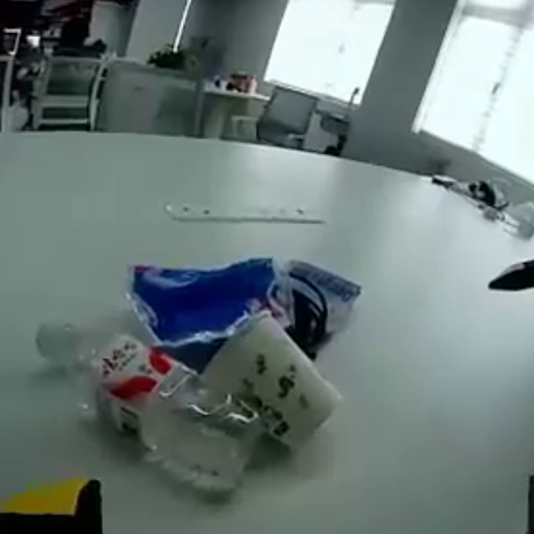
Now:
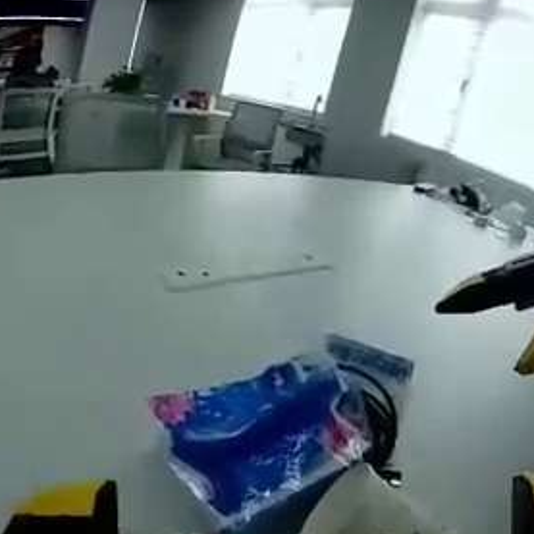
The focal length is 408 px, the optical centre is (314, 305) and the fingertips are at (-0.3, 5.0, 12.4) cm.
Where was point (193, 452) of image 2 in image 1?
[148, 292]
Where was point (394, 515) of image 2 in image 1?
[276, 345]
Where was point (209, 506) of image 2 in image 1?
[149, 328]
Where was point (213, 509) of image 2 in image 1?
[152, 332]
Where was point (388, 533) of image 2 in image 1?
[268, 356]
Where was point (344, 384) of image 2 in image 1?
[278, 277]
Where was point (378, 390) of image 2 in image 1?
[317, 296]
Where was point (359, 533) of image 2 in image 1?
[245, 353]
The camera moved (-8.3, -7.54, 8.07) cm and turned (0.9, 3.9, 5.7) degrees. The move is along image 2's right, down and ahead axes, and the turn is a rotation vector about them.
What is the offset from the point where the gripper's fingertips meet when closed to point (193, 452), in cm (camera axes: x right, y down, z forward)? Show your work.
Same point in image 1: (148, 292)
Lens distortion: too large to triangulate
Depth by eye ≈ 21.7 cm
Right of the camera ≈ -7.0 cm
Down from the camera ≈ 8.5 cm
From the fingertips = (right, down, depth) − fingertips = (-7.0, 8.5, 21.7) − (-0.3, 5.0, 12.4) = (-6.7, 3.5, 9.3) cm
If I closed now, would that point be between the fingertips? no
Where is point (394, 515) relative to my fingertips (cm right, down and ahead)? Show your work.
Same point in image 1: (276, 345)
Lens distortion: too large to triangulate
Depth by eye ≈ 19.0 cm
Right of the camera ≈ 4.2 cm
Down from the camera ≈ 11.0 cm
From the fingertips = (right, down, depth) − fingertips = (4.2, 11.0, 19.0) − (-0.3, 5.0, 12.4) = (4.5, 6.0, 6.6) cm
If I closed now, would that point be between the fingertips? no
